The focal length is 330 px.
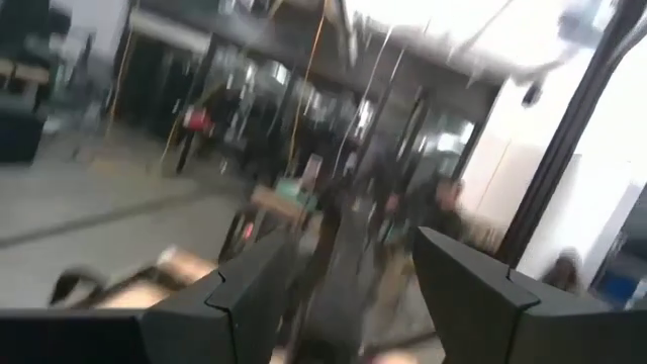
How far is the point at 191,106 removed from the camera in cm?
493.4

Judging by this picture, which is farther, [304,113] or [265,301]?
[304,113]

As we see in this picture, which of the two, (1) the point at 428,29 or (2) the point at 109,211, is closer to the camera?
(2) the point at 109,211

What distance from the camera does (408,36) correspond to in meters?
4.261

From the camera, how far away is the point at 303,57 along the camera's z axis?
4.672 m

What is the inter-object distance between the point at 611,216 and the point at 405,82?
2875 millimetres

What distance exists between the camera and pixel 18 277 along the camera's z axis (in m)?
1.937

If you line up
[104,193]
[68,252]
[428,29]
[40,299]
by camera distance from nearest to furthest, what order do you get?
[40,299] < [68,252] < [104,193] < [428,29]

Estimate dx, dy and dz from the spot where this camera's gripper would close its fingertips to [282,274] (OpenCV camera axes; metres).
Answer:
(-0.022, 0.006, -0.017)

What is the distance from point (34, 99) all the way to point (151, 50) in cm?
177.7

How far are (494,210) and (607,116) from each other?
1547 millimetres

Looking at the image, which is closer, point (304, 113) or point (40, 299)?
point (40, 299)

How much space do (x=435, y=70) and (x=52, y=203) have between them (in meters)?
4.461

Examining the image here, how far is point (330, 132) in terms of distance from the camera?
4.648m

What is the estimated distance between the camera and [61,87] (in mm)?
4501

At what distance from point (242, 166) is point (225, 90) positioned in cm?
115.0

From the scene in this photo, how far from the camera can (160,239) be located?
3076mm

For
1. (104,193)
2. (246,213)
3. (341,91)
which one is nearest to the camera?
(246,213)

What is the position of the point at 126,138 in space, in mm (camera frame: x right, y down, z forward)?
(-3094, -732, 5052)

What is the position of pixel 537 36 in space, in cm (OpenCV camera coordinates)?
(217.6, -152.3, 332.6)

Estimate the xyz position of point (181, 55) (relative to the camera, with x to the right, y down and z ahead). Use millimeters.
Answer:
(-2155, -1941, 4855)

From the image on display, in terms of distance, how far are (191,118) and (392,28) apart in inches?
124.76

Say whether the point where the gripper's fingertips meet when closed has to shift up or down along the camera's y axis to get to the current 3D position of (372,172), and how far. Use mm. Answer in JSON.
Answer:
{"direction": "up", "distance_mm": 172}

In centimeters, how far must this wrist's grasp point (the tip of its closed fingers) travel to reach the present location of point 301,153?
472.4

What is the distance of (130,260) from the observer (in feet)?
8.418

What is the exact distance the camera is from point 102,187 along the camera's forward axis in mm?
3669

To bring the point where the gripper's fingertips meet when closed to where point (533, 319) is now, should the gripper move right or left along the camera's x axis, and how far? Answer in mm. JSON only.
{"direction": "right", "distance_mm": 25}
